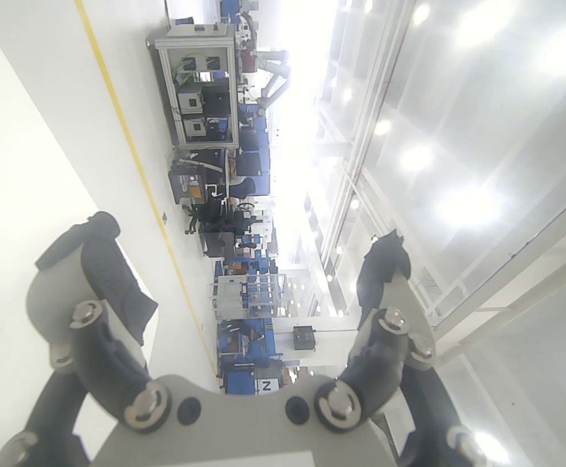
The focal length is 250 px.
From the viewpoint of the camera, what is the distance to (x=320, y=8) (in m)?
5.994

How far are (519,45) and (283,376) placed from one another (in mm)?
7509

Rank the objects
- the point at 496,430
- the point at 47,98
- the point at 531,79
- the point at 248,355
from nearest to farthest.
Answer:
the point at 47,98 → the point at 531,79 → the point at 496,430 → the point at 248,355

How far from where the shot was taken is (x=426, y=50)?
5.033 m

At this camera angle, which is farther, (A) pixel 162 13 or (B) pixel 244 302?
(B) pixel 244 302

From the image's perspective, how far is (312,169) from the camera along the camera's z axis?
7.597m

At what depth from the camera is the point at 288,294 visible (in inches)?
295.20

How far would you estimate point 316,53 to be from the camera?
255.50 inches

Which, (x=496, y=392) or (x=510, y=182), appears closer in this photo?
(x=510, y=182)

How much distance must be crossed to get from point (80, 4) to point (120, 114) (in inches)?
25.92

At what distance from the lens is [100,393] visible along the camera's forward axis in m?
0.061

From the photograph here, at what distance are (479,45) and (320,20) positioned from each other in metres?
3.634

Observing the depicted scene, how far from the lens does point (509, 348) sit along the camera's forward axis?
175.13 inches

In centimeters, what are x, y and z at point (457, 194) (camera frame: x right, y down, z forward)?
(296.6, -69.5, 485.7)

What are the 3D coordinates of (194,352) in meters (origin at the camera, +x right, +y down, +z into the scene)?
(-1.466, 1.920, 3.936)

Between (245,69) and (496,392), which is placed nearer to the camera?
(245,69)

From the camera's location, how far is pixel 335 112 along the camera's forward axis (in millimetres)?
7128

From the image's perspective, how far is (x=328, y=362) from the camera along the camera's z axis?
678.5 cm

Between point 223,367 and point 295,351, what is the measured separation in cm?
193.5

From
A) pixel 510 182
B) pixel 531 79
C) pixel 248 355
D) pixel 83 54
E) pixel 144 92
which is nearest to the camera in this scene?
pixel 83 54

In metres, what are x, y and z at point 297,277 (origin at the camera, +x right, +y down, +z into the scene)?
(0.364, 1.329, 7.741)

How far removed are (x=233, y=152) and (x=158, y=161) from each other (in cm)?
108.2

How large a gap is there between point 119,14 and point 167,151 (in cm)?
129.9
